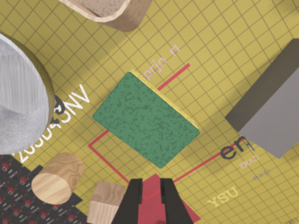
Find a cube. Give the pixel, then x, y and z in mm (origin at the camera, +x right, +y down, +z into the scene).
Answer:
(105,202), at (-47, 96, 190)

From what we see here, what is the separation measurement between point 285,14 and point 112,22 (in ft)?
0.48

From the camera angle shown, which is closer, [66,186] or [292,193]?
[66,186]

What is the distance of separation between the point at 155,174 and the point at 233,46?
0.16 m

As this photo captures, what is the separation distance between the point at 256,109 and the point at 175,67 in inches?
3.06

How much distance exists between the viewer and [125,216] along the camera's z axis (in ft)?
0.26

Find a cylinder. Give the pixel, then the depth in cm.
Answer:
(58,178), 17.4 cm

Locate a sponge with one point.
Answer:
(146, 120)

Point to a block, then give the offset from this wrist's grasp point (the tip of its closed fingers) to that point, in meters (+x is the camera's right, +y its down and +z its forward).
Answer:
[271, 105], offset (0.096, -0.048, 0.029)

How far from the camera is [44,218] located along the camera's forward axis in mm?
1415

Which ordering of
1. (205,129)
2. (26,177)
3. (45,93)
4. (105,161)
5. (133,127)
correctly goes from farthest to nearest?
(26,177), (105,161), (205,129), (133,127), (45,93)

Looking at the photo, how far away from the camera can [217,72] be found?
16.7cm

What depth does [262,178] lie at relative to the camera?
8.11 inches

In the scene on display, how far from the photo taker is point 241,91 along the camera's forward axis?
0.17 m

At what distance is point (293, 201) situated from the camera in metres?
0.21

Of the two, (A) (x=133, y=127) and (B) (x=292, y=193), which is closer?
(A) (x=133, y=127)

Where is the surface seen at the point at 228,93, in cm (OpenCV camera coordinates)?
(7.6, -1.7, 17.4)

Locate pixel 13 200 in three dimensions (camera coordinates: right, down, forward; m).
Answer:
(-1.030, 0.672, 1.360)

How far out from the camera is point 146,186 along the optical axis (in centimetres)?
21.8

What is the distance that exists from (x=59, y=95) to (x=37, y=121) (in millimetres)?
32

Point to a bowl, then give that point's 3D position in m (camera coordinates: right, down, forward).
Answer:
[22,96], at (-0.127, -0.015, 0.180)

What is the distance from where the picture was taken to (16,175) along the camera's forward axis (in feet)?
4.18
